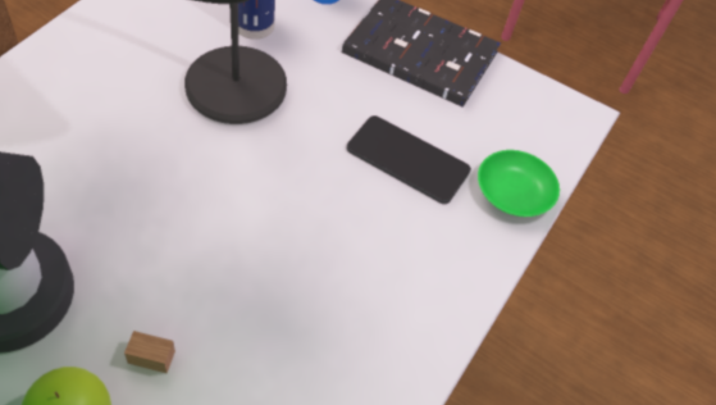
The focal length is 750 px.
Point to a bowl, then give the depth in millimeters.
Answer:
(518, 182), 960 millimeters

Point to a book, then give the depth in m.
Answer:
(422, 49), 1.061 m

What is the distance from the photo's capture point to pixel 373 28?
3.524 ft

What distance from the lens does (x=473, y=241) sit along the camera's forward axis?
0.906 metres

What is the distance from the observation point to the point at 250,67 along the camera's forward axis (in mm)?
1003

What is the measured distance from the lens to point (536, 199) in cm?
94.7

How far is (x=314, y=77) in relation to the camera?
103.0 cm

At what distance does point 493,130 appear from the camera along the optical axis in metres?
1.012

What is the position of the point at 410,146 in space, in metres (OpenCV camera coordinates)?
(0.067, -0.072, 0.968)

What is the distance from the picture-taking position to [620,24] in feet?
7.951

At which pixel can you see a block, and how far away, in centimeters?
[150, 351], 75.0 centimeters

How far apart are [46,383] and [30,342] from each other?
102 millimetres

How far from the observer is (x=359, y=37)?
41.74 inches

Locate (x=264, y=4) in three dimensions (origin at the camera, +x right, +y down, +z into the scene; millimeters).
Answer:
(-128, -271, 1013)
